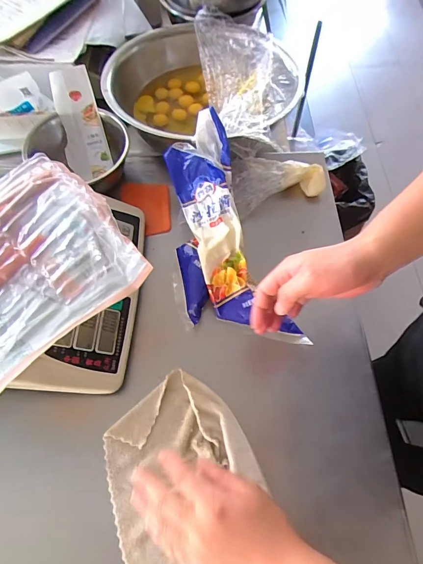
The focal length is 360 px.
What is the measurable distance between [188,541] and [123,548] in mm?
168

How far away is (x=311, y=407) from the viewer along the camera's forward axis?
1.865 ft

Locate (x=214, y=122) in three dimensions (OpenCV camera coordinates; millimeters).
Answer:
(5, -261, 591)

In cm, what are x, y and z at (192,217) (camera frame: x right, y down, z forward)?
(-3.3, -11.1, 62.0)

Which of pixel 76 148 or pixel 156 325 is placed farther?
pixel 76 148

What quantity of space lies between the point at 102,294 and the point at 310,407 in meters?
0.361

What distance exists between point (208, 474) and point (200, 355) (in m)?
0.209

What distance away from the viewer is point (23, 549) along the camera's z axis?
52.7cm

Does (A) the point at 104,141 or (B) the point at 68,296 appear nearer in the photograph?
(B) the point at 68,296

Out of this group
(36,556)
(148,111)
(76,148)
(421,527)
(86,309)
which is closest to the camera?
(86,309)

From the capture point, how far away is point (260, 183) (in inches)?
27.35

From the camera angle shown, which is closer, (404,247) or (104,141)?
(404,247)

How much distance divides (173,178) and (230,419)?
41.4 cm

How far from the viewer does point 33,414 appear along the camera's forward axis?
24.71 inches

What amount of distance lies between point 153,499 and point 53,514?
285 millimetres

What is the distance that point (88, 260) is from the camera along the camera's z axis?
1.632 feet

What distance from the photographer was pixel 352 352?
0.584 meters

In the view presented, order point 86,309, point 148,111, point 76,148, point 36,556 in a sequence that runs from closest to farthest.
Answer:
point 86,309 → point 36,556 → point 76,148 → point 148,111

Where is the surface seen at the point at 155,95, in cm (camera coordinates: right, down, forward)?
(-12.8, -42.3, 82.3)

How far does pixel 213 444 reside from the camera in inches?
19.94

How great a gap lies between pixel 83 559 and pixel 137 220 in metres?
0.537

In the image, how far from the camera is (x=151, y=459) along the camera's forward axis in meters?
0.503

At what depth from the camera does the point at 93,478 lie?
0.609 meters
